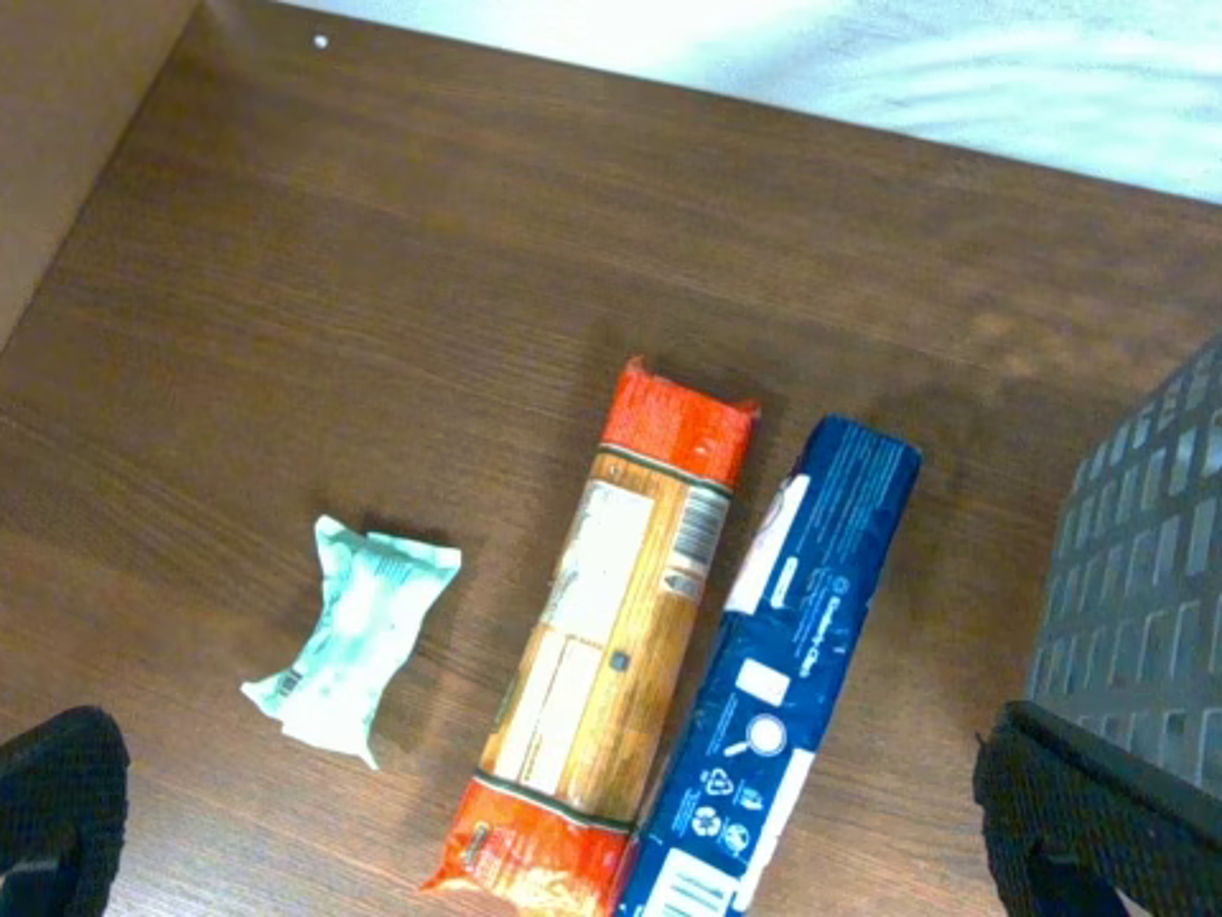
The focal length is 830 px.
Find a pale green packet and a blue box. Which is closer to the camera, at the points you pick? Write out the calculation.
Pale green packet: at (388, 574), depth ≈ 45.0 cm
Blue box: at (805, 582), depth ≈ 39.1 cm
Comparison: 39.1 < 45.0
Closer to the camera: blue box
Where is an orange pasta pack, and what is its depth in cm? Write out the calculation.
Pixel: (540, 829)
Opposite edges: (539, 626), (676, 679)
Size in the image = √((676 - 539)² + (679 - 626)²) = 147 px
Real size ≈ 7.6 cm
Depth = focal length × real size / size in the image = 830 × 7.6 / 147 = 42.9 cm
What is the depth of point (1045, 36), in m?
0.442
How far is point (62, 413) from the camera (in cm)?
53.1
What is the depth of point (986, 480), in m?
0.468
